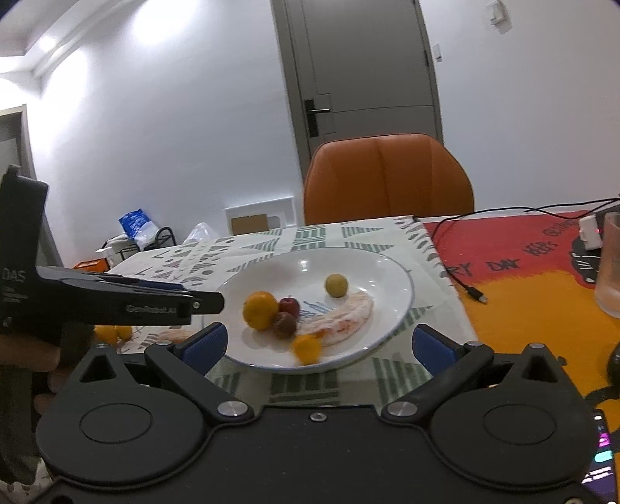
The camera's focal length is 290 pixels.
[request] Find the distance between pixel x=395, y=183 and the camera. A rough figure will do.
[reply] Close to 787 millimetres.
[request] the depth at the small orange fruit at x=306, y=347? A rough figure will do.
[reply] Estimated at 215 millimetres.
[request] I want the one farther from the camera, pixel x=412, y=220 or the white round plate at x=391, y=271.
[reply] Pixel x=412, y=220 lies farther out.
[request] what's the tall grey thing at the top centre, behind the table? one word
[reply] Door
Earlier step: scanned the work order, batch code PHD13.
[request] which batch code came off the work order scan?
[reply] The batch code was PHD13.
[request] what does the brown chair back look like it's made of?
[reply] It looks like leather or faux leather.
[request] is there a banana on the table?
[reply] No, I don't see a banana on the table.
